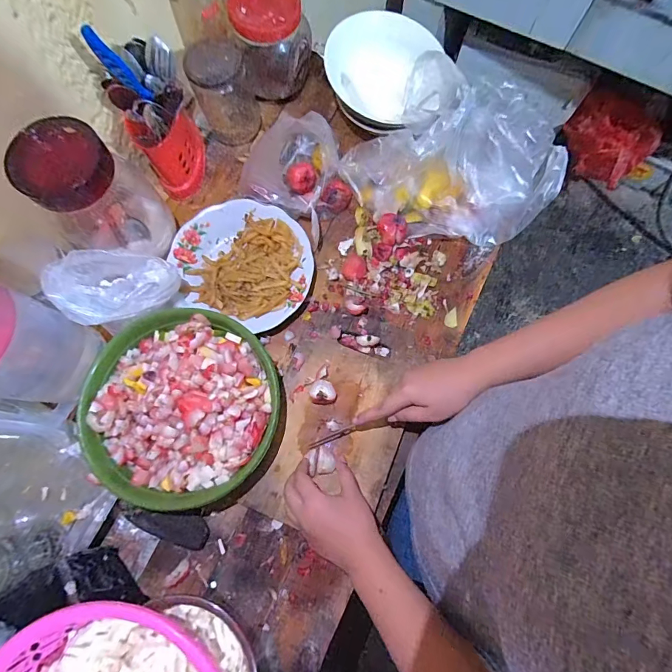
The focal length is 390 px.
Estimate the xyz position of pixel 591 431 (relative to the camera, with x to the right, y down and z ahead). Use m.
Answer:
(0.145, 0.054, 0.220)

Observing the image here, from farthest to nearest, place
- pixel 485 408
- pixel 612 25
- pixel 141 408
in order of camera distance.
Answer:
pixel 612 25, pixel 141 408, pixel 485 408

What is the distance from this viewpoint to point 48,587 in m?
0.47

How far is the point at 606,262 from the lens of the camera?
56.79 inches

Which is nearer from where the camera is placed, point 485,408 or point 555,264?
point 485,408

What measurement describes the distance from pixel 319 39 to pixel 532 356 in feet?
4.71

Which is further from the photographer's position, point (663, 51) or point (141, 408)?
point (663, 51)

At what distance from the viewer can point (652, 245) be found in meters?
1.46

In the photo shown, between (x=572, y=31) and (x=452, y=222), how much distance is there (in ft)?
3.09

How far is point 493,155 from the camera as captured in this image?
1.691ft

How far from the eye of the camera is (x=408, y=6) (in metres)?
1.22

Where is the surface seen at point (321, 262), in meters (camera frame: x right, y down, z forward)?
(-0.023, -0.115, 0.609)

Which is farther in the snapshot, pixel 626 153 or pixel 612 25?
pixel 626 153

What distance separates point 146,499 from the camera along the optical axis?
1.505ft

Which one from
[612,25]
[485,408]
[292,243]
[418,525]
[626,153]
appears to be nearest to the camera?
[485,408]

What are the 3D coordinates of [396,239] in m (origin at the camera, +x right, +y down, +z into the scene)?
(0.093, -0.148, 0.598)

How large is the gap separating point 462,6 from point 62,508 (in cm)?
154.2

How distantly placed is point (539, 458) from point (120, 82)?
2.106 feet

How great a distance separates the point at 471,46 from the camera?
4.259 feet

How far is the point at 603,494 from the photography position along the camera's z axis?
0.20 metres

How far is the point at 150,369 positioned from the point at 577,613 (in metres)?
0.49

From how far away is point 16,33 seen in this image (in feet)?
1.43

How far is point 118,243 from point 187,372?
0.877ft
